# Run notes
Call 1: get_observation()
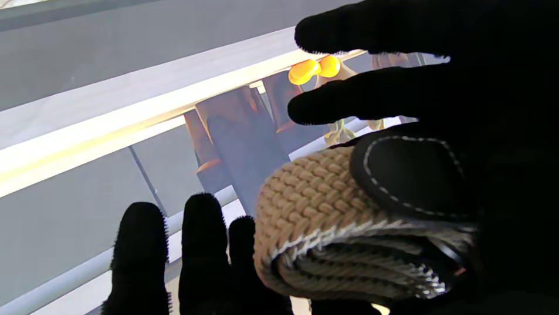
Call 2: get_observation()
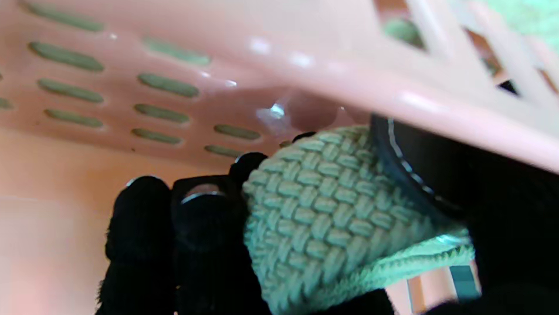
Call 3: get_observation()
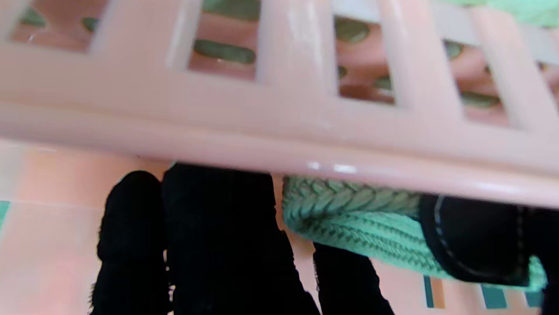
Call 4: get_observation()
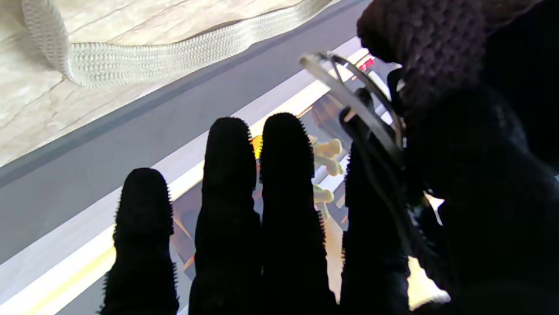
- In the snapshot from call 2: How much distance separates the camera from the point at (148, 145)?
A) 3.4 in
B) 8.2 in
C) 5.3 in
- C
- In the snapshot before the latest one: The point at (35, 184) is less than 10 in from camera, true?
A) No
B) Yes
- B
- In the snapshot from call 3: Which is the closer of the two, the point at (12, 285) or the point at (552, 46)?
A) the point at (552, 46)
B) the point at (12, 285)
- A
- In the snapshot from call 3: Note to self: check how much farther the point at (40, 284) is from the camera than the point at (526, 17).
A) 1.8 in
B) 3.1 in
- A
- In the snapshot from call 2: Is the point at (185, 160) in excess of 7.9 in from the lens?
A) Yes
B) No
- B
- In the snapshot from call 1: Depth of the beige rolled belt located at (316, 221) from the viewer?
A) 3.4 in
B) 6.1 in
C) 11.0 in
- A
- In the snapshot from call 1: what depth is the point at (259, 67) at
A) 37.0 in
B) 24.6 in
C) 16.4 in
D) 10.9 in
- C
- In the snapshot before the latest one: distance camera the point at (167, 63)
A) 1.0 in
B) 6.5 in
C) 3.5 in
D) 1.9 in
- D
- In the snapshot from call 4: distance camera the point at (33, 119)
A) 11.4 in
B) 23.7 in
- A
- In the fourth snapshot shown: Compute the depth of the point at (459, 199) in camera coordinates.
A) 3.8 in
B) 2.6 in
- B
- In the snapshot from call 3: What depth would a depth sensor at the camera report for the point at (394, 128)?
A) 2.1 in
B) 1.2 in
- A
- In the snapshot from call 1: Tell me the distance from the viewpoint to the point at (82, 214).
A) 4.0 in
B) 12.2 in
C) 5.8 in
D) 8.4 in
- B
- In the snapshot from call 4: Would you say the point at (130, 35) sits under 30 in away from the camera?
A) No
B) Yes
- B
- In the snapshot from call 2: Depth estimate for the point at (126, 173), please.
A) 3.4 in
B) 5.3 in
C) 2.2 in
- B
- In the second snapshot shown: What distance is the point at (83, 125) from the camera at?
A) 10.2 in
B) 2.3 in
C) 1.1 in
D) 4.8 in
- D
